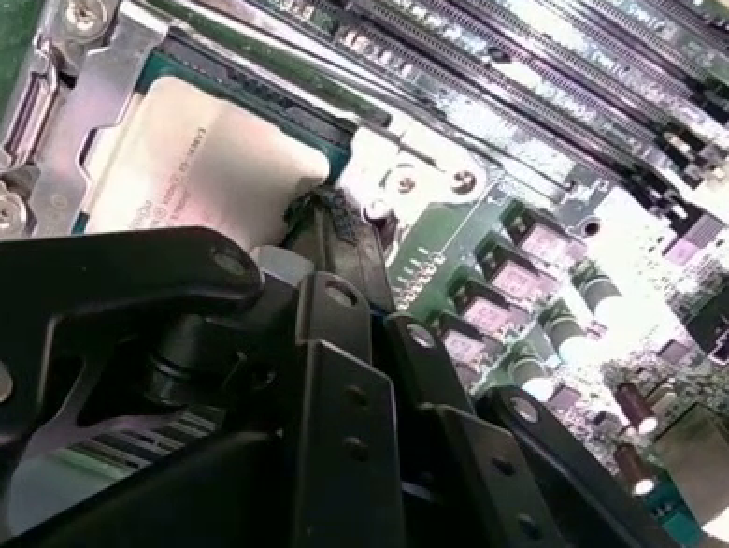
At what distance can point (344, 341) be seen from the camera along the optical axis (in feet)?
0.355

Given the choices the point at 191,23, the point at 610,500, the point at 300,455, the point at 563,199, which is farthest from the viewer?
the point at 563,199

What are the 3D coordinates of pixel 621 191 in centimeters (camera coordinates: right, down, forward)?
(5.5, -1.8, 16.8)

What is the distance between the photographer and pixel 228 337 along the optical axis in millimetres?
105

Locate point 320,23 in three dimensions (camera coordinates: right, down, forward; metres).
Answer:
(-0.008, -0.047, 0.141)

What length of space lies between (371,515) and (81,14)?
10.5 cm

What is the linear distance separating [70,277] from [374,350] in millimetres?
52

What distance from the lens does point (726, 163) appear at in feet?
0.492

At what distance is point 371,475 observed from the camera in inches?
3.15

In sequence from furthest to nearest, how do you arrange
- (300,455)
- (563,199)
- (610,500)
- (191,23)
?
(563,199)
(191,23)
(610,500)
(300,455)

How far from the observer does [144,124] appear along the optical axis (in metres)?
0.141

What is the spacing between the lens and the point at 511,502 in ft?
0.290

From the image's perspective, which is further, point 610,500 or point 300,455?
point 610,500

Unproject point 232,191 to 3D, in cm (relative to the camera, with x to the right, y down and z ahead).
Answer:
(-2.7, -1.7, 14.9)

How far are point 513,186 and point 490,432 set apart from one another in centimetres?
7.6

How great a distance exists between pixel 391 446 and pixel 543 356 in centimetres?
11.1

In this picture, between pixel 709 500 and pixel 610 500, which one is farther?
pixel 709 500

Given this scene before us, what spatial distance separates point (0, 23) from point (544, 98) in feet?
0.352

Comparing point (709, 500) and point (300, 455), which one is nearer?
point (300, 455)

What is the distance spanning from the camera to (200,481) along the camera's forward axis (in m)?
0.077

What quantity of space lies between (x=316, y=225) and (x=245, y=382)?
0.046 meters

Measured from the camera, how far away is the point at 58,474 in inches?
7.52

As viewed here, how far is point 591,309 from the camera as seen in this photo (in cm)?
17.5
